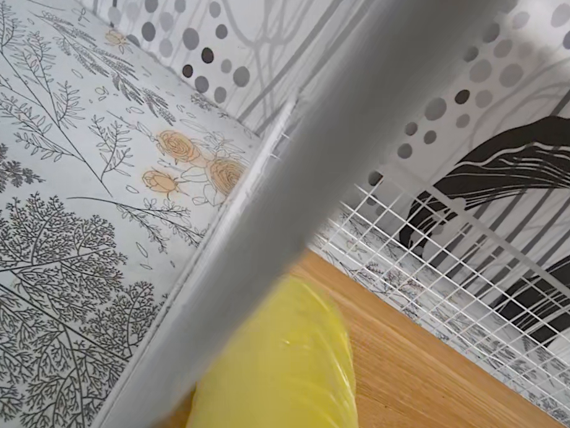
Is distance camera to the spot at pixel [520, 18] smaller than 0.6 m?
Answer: yes
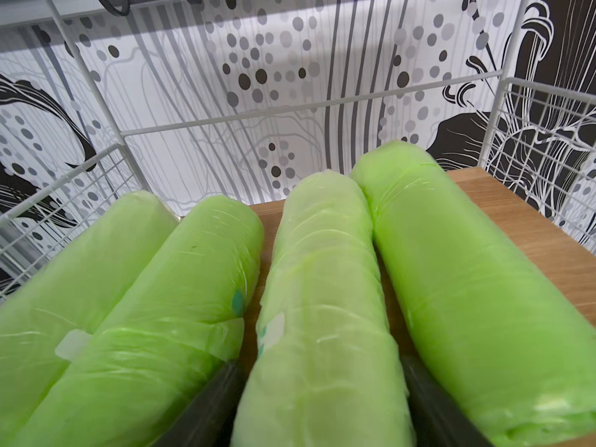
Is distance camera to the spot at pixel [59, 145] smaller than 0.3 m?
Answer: no
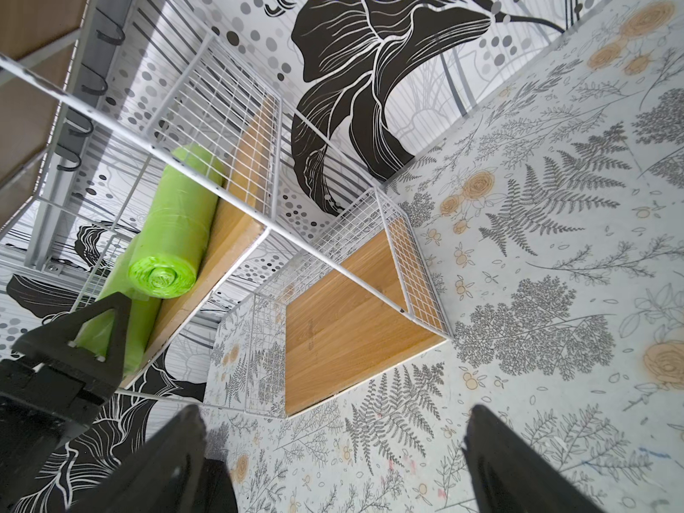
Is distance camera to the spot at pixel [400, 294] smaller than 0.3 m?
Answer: no
